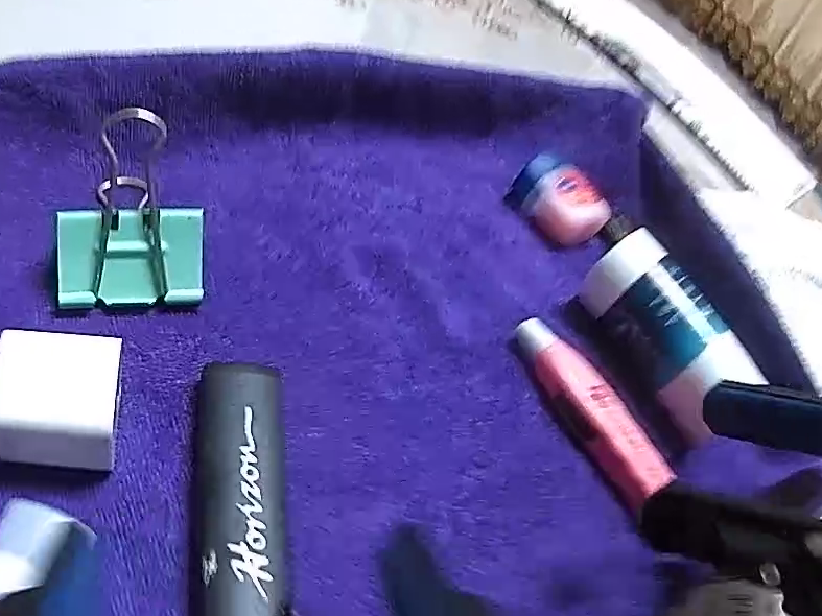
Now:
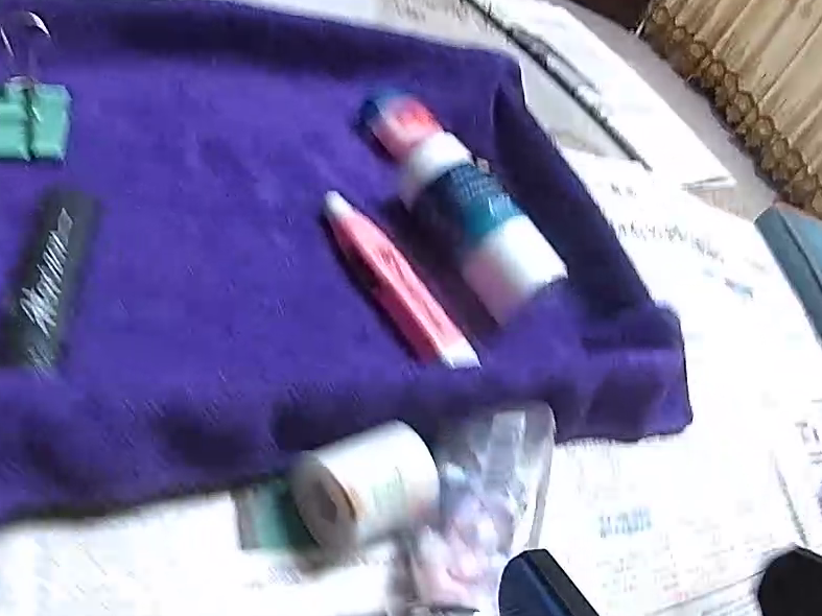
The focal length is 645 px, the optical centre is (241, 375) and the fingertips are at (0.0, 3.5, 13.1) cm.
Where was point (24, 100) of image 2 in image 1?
[146, 230]
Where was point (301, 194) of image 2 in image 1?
[485, 316]
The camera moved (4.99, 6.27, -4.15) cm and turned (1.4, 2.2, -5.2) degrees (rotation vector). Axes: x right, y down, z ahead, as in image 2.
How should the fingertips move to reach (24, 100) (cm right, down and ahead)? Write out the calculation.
Match in image 1: (146, 230)
Lens distortion: too large to triangulate
Depth ≈ 21.1 cm
Right of the camera ≈ -8.0 cm
Down from the camera ≈ -10.1 cm
From the fingertips = (right, down, depth) - fingertips = (-8.0, -10.1, 21.1) - (0.0, 3.5, 13.1) = (-8.0, -13.6, 8.0) cm
Between the fingers? no
